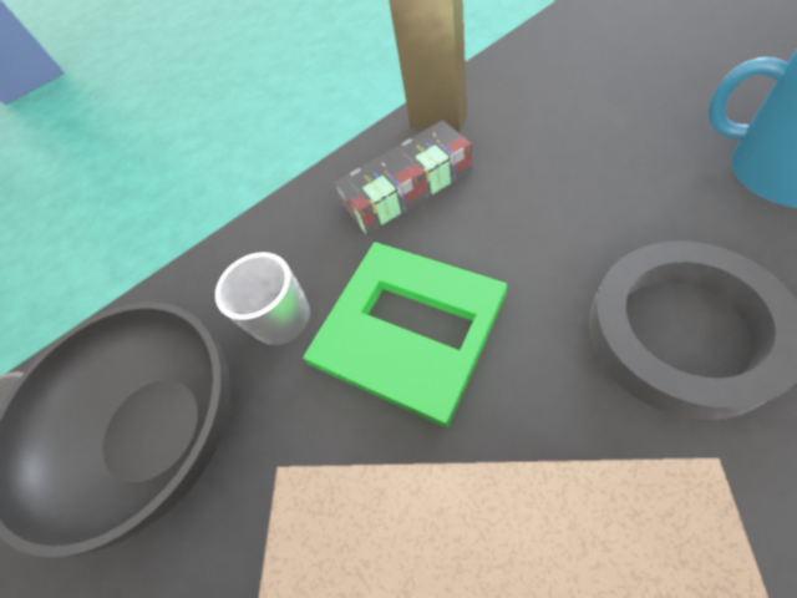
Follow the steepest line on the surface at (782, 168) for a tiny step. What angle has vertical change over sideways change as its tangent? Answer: Roughly 89 degrees
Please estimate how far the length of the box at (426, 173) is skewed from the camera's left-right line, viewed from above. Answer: Roughly 32 degrees
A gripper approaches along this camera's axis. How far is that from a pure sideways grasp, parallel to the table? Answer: Roughly 58 degrees
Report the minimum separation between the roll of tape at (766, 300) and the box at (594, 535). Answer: Roughly 44 mm
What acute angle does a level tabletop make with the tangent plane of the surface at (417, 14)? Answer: Roughly 90 degrees
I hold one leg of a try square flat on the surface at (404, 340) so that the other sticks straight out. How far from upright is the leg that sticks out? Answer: Roughly 0 degrees
